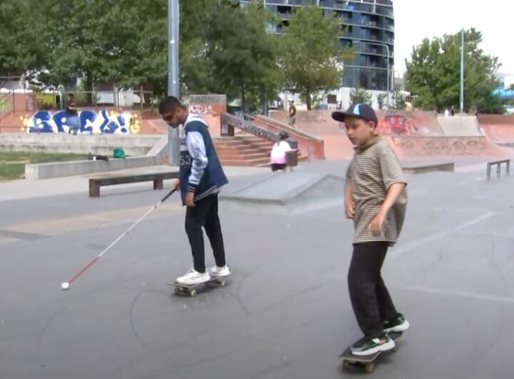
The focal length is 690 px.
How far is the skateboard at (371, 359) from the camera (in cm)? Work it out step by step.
Endpoints: (339, 356), (402, 335)
Physical size: about 41.6 cm
Size in the image = sqrt((402 - 339)^2 + (356 - 335)^2) = 66 px
Distance from the camera = focal length * physical size / size in the image = 690 * 41.6 / 66 = 434.9 cm
